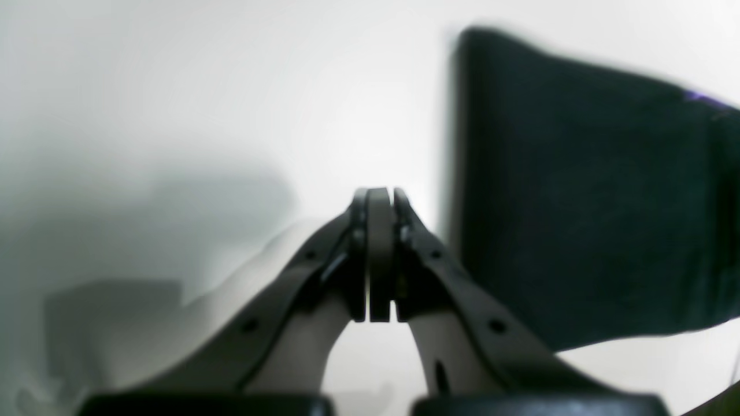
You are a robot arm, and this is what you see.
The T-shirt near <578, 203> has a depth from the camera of 0.208m.
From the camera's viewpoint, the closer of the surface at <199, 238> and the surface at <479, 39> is the surface at <199, 238>.
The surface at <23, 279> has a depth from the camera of 0.131m.
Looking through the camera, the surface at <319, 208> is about 0.163m away.
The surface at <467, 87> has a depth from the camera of 0.182m.
